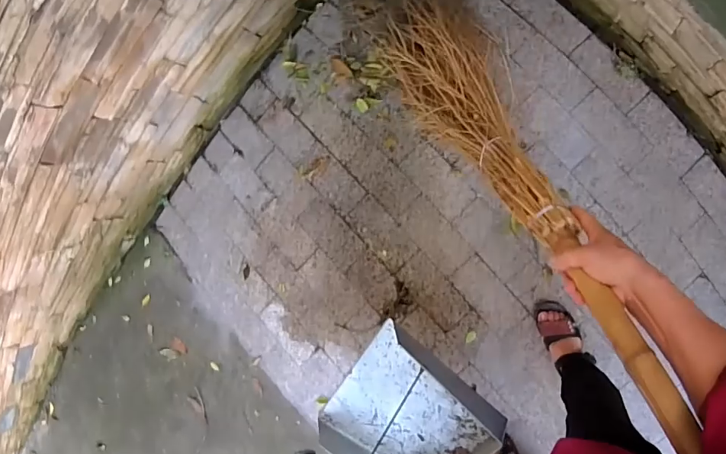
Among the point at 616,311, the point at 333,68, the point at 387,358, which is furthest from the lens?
the point at 333,68

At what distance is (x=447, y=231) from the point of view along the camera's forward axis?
1.144m

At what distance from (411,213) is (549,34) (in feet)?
1.897

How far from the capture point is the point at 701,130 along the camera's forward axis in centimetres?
87.4

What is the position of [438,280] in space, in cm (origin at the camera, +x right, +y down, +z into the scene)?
(19.0, 13.3, 116.7)

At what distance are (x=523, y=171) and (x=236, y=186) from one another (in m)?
0.976

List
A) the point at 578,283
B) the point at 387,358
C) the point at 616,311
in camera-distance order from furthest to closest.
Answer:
the point at 387,358, the point at 578,283, the point at 616,311

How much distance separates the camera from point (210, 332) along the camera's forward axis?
141.6 centimetres

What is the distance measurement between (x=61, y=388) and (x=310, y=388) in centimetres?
125.0

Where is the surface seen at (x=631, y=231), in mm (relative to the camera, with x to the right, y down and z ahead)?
(628, -6, 978)

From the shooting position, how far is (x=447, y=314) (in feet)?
3.820

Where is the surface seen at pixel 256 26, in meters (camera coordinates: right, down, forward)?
(-0.282, -0.531, 1.134)

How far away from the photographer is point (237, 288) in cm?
137.2

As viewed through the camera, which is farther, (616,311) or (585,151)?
(585,151)

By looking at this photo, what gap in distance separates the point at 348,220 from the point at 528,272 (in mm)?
480

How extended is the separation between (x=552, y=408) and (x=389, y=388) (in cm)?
45.0

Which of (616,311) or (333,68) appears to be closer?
(616,311)

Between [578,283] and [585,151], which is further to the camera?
[585,151]

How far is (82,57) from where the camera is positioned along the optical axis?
2.657ft

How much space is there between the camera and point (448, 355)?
1.168 metres

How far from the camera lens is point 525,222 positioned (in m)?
0.527

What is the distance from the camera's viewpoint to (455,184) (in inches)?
44.73

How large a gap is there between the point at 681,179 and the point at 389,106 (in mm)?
747
